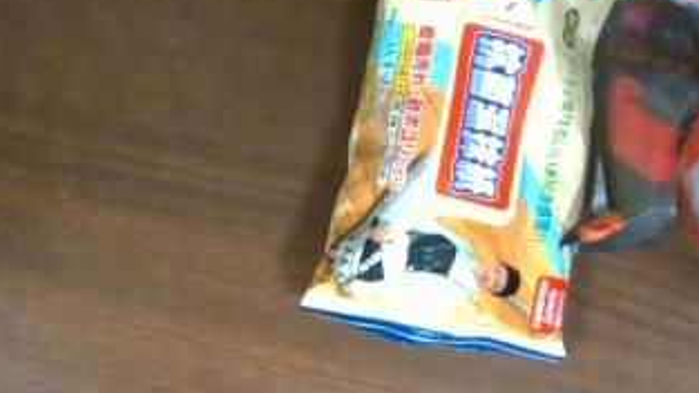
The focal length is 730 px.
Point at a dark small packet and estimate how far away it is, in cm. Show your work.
Pixel: (662, 50)
Endpoints: (609, 249), (698, 15)
Span in the image = sqrt((698 - 609)^2 + (249 - 15)^2) = 250 px
Physical span ≈ 12.5 cm
Depth = focal length * physical span / span in the image = 730 * 12.5 / 250 = 36.5 cm
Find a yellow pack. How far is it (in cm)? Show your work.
Pixel: (443, 273)
Endpoints: (363, 95), (586, 142)
Span in the image = sqrt((586 - 363)^2 + (142 - 95)^2) = 228 px
Physical span ≈ 11.5 cm
Depth = focal length * physical span / span in the image = 730 * 11.5 / 228 = 36.8 cm
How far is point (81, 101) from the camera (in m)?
0.378
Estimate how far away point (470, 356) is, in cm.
38.5
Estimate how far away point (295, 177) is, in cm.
38.2
